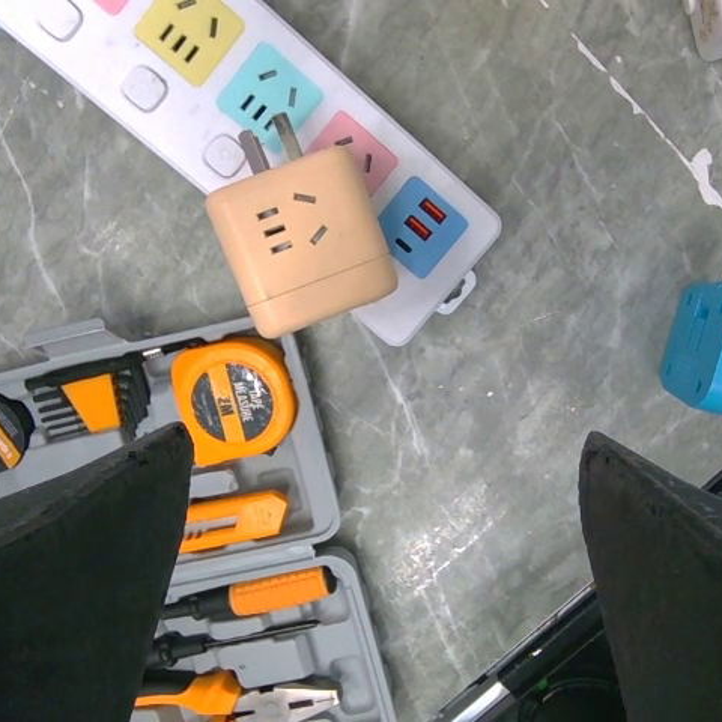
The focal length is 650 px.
Were the socket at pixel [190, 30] exchanged with an item placed at the very middle of the picture, in which direction, left or right, would the socket be carried? Answer in JSON. Answer: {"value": "right"}
To tow the socket further from the centre of the photo, which side of it should the rope be tied to, right or left? Answer in JSON. Answer: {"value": "left"}
